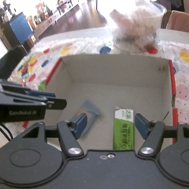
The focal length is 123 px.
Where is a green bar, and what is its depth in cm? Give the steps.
Location: (124, 130)
Opposite edges: (113, 129), (134, 129)
Apparent size = 134 - 113 = 21 px
Physical size ≈ 4.5 cm
Distance = focal length * physical size / apparent size = 123 * 4.5 / 21 = 26.4 cm
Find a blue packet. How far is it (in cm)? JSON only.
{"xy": [92, 113], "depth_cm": 29.0}
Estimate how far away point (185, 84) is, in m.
0.32
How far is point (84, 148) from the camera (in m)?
0.26
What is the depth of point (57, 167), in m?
0.04
